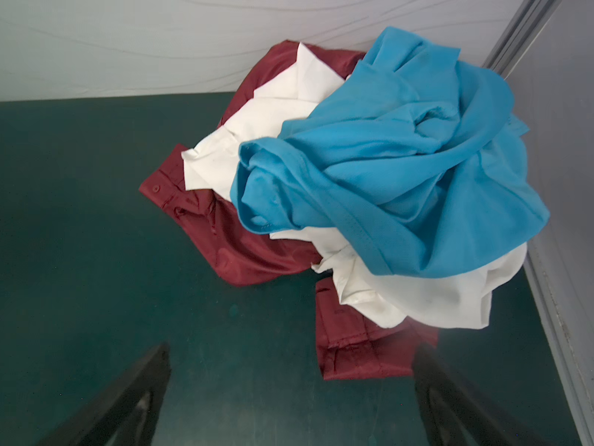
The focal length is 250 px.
- Give the depth of the off-white cloth located at (423, 297) relative to the camera. No need to be exact.
- 20 centimetres
- Say whether the maroon cuff located at (365, 348) is located less than 20 centimetres from the camera that shot this.
- No
- How far into the scene is the bright blue garment located at (403, 162), counting from the camera? No need to be exact.
- 19 centimetres
- What depth does the camera see the surface at (47, 220) at? No need to be exact.
- 40 centimetres
- What's the distance to the surface at (295, 190) from the camera position? No need to be exact.
- 21 centimetres
